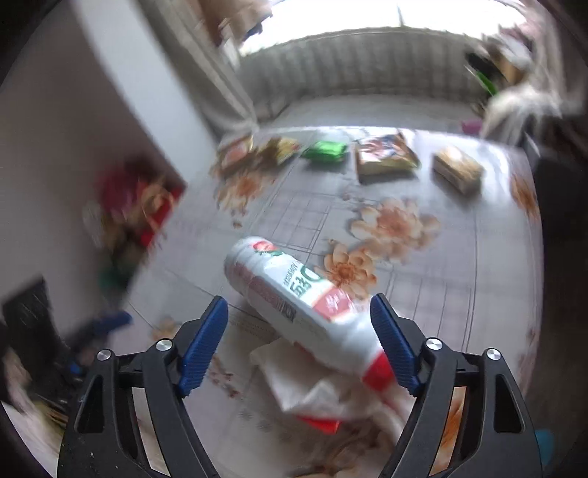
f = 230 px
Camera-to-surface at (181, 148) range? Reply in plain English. 840 mm, roughly.
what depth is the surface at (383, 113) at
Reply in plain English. 1193 mm.
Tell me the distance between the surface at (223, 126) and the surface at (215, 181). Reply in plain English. approx 764 mm
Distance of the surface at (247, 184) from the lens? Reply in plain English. It's roughly 380 mm from the lens.
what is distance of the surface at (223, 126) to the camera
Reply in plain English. Estimated at 990 mm.
